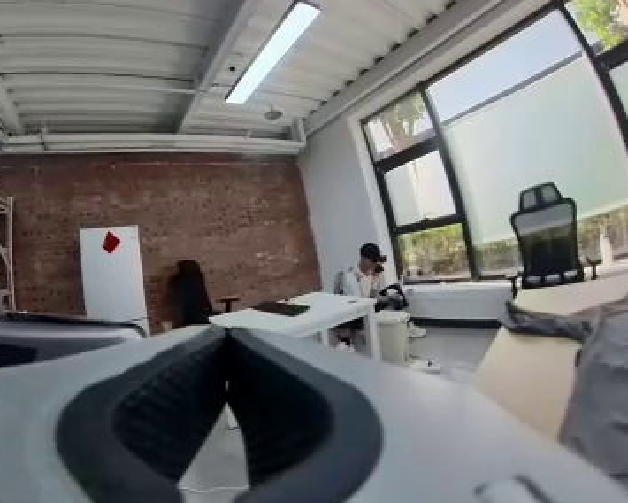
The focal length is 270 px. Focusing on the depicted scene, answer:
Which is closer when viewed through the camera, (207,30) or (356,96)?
(207,30)

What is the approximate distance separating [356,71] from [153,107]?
2.40m

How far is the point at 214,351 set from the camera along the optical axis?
99mm

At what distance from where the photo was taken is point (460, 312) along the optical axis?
2711 mm

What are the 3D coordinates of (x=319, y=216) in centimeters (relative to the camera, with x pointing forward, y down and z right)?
(397.6, -50.0, 8.6)

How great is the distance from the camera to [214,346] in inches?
3.89

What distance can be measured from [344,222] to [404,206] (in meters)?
0.80

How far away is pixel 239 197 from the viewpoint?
3.36 metres

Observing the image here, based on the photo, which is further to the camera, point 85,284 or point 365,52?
point 365,52

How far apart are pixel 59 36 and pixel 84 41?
0.20 meters

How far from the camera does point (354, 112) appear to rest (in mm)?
3151

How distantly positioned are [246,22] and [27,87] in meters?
2.12

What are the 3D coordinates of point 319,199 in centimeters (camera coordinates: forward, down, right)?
(390.8, -75.1, 9.3)

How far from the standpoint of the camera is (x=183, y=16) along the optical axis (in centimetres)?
128.6

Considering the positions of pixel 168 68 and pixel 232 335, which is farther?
pixel 168 68

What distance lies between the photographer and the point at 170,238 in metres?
2.74

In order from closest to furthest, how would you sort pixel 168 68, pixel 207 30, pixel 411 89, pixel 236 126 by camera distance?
1. pixel 207 30
2. pixel 168 68
3. pixel 411 89
4. pixel 236 126

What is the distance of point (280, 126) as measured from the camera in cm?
366.2

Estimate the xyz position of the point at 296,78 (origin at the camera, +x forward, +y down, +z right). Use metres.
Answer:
(2.560, -1.869, -0.102)

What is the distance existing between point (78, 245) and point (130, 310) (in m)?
1.01

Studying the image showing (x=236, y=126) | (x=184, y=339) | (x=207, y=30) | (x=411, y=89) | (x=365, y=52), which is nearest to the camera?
(x=184, y=339)

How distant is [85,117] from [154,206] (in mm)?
1331

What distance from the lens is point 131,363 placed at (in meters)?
0.07
